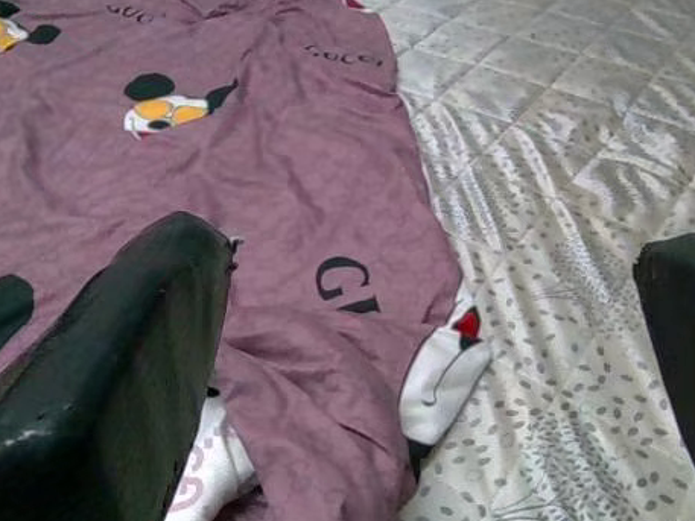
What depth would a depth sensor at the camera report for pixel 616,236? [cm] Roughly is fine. 55cm
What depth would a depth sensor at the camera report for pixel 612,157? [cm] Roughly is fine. 63cm
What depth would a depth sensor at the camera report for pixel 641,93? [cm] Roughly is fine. 71cm
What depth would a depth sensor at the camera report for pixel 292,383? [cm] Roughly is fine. 37cm
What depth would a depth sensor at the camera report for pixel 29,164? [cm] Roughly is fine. 65cm
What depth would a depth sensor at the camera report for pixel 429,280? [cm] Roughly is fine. 49cm
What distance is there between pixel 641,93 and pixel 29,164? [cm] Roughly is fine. 68cm
